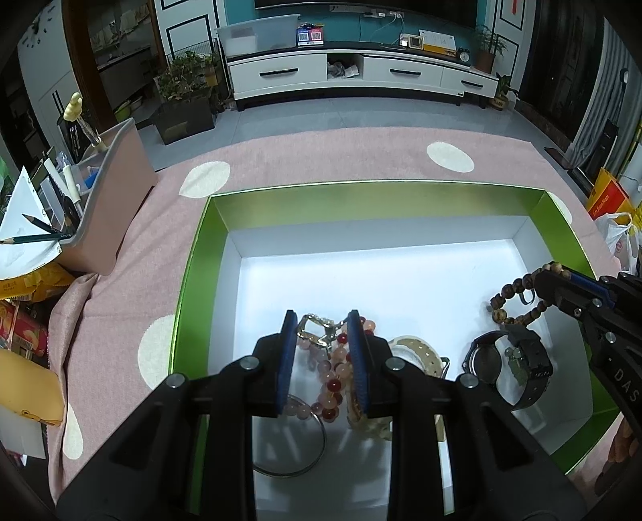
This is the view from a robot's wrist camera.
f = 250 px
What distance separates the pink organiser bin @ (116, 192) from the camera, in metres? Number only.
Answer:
0.204
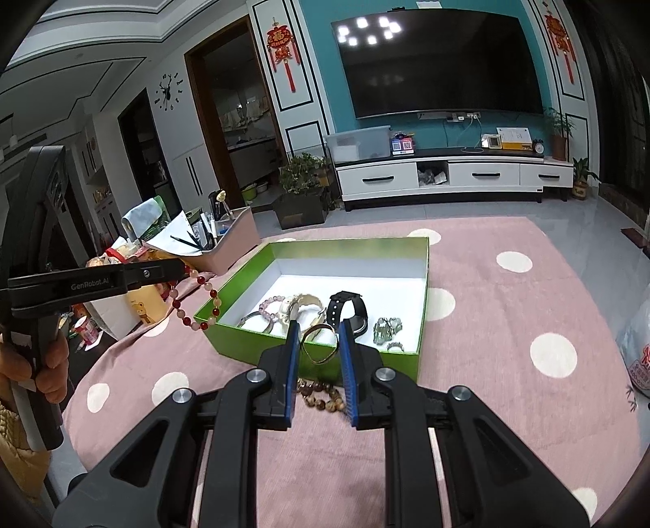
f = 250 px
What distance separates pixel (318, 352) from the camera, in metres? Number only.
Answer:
0.221
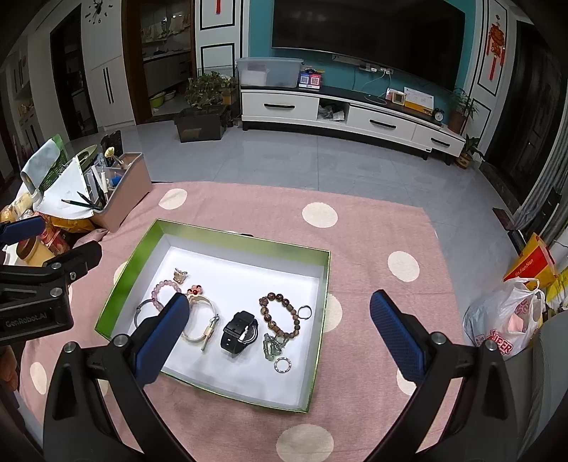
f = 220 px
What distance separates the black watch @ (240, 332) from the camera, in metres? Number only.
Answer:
0.220
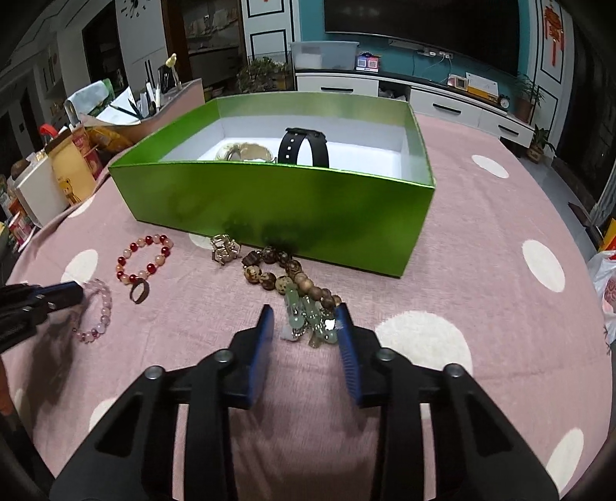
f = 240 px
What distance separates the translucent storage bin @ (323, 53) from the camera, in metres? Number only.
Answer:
1.261
